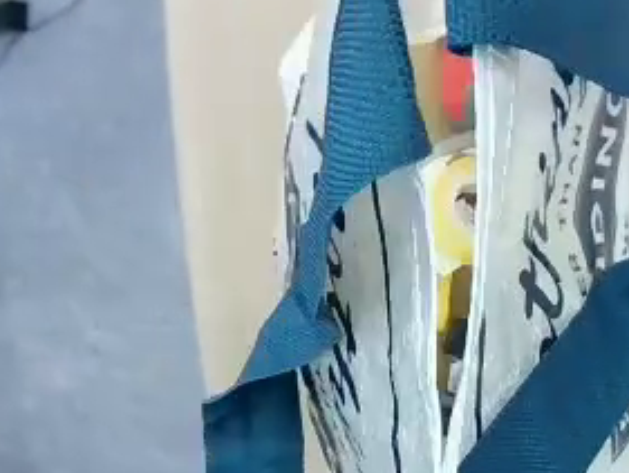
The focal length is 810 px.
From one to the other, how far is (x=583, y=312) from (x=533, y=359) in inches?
0.62

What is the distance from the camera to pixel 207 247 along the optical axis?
0.545m

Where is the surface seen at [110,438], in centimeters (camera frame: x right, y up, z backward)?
(-46.2, -43.2, -173.2)

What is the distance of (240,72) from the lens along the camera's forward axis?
52.1 cm

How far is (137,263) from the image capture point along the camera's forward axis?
163.9 centimetres

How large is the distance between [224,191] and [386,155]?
0.405 m

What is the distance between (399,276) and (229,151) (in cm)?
39.8

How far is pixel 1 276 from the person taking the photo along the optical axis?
5.967 feet

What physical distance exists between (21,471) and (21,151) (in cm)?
76.9

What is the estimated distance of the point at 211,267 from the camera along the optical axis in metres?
0.545

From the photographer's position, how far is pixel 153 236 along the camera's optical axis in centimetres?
161.6

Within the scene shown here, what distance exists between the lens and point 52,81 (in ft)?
5.568

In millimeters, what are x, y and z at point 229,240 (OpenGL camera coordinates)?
(-57, -2, -537)

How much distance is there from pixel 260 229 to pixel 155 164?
1.117 m

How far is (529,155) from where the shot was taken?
0.134 m

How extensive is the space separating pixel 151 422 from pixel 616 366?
161.4 centimetres

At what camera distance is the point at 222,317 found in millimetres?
545

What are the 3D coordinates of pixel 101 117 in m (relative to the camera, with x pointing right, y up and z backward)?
(-0.445, 0.249, -1.647)
